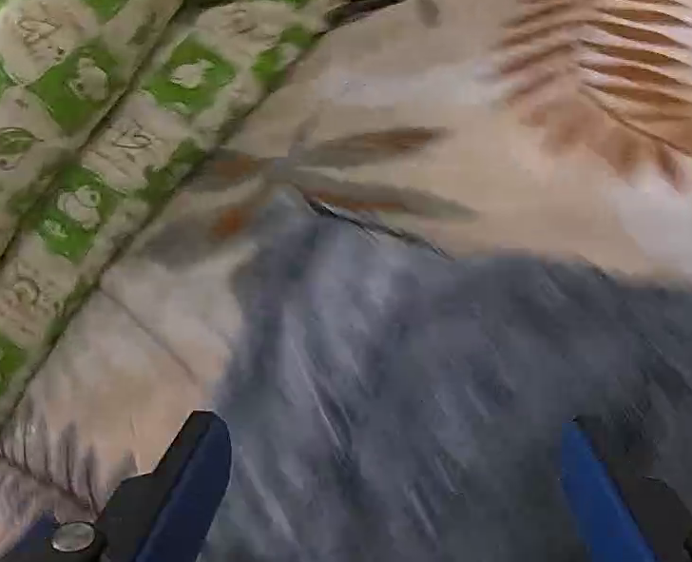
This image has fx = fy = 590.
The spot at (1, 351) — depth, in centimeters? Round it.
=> 26cm or so.
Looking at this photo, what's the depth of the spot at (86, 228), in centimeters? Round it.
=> I'd estimate 27cm.
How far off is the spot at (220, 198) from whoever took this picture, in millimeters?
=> The camera is 298mm from the spot at (220, 198).
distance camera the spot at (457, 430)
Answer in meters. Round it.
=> It's about 0.15m away.
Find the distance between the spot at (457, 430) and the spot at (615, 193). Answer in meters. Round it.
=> About 0.13m.
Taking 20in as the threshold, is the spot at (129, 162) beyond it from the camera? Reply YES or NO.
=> NO
